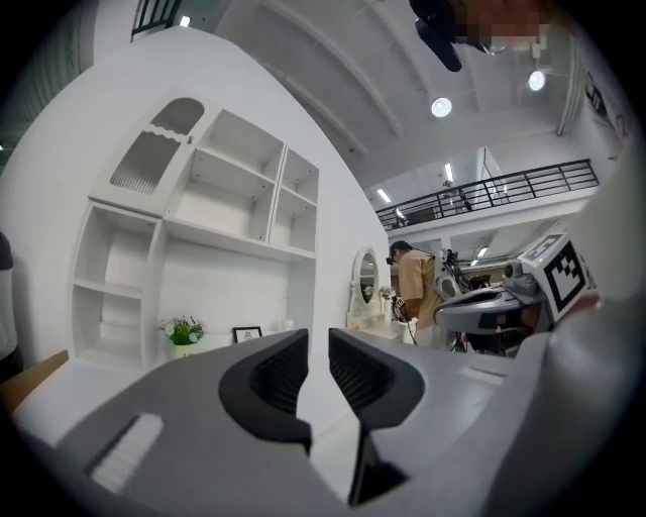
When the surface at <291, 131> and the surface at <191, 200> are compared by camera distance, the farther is the surface at <291, 131>.
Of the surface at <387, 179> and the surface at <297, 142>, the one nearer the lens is the surface at <297, 142>.
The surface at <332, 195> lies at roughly 1.458 m from the camera.
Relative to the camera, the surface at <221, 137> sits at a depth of 0.656 m.
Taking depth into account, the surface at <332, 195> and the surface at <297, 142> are 0.601 m apart.
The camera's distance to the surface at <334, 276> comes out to 1.283 m.
